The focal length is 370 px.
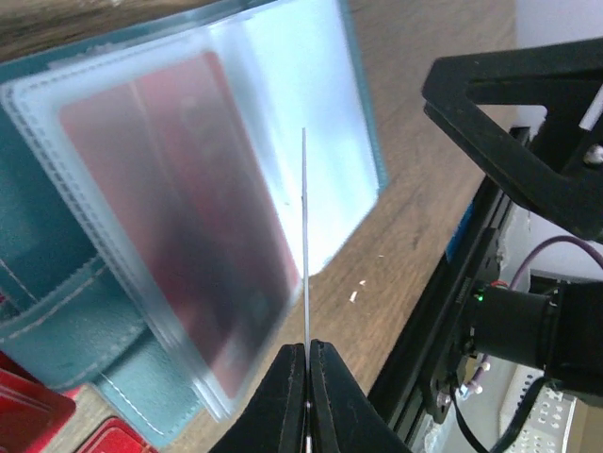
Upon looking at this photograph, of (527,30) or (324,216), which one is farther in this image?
(527,30)

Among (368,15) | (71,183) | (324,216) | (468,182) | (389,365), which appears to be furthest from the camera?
(468,182)

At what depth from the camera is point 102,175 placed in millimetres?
72

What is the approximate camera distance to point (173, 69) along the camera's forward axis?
87 mm

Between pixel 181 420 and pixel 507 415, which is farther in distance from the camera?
pixel 507 415

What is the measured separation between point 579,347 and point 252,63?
297mm

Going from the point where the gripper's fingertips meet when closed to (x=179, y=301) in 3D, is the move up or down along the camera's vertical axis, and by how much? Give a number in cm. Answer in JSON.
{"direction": "up", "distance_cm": 1.7}

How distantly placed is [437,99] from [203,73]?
89mm

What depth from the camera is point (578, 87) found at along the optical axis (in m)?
0.13

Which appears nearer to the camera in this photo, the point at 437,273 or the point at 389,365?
the point at 389,365

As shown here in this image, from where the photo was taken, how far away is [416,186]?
24.9 centimetres

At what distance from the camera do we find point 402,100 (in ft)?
0.72

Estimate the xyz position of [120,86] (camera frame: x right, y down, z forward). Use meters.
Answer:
(-0.038, -0.029, 0.075)

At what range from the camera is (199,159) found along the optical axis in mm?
95

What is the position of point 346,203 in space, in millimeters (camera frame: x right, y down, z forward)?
(18, -12, 165)

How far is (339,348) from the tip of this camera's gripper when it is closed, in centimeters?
10.7

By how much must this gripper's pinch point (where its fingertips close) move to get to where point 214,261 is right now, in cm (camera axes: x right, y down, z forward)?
(-2.5, -2.6, 0.5)

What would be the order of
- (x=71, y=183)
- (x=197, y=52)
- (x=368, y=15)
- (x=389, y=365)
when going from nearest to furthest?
(x=71, y=183) < (x=197, y=52) < (x=368, y=15) < (x=389, y=365)

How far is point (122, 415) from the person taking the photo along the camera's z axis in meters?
0.10

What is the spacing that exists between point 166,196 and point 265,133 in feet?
0.15

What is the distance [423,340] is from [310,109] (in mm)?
222

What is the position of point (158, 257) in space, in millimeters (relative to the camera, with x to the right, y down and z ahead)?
(-33, 6, 84)

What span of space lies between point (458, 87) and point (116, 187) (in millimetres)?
122

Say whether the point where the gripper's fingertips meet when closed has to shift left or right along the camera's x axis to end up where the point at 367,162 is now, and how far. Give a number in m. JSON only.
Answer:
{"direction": "right", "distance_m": 0.029}

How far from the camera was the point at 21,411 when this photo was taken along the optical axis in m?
0.08

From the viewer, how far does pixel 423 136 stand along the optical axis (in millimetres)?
248

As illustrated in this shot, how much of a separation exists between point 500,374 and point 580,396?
0.964 ft
